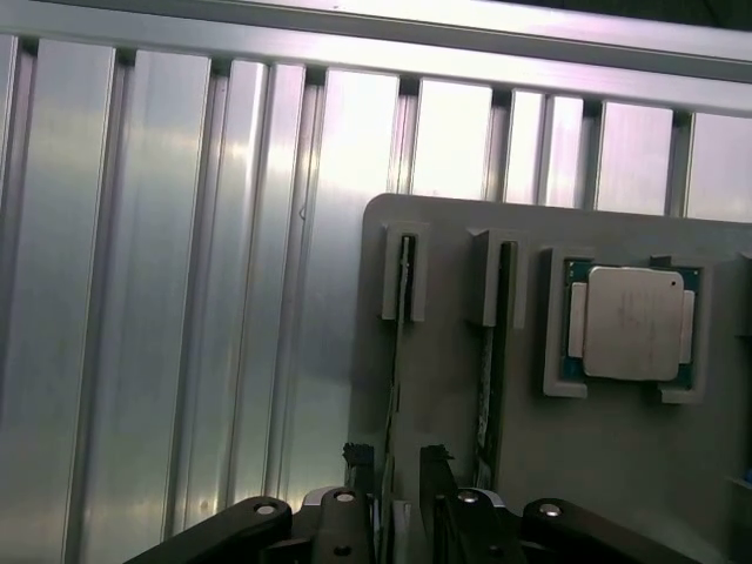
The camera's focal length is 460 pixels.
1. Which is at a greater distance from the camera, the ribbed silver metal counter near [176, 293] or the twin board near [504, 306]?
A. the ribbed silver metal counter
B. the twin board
A. the ribbed silver metal counter
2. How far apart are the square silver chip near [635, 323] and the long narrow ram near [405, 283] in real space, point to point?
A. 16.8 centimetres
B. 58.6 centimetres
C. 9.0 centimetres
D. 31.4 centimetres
C. 9.0 centimetres
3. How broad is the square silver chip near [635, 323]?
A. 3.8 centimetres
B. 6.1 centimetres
A. 3.8 centimetres
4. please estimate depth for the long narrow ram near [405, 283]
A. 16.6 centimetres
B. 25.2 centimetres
A. 16.6 centimetres
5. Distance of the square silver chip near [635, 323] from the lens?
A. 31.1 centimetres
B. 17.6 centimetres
B. 17.6 centimetres
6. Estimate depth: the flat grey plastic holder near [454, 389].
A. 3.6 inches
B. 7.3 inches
B. 7.3 inches
